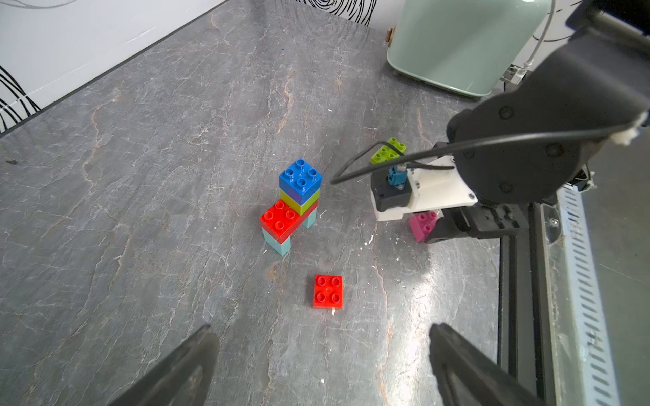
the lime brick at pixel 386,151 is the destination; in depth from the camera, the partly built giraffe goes farther
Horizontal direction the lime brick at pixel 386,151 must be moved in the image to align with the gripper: left.
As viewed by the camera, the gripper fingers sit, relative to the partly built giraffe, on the right.
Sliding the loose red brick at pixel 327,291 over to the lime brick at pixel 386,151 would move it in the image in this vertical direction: up.
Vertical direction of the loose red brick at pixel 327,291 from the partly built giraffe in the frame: down
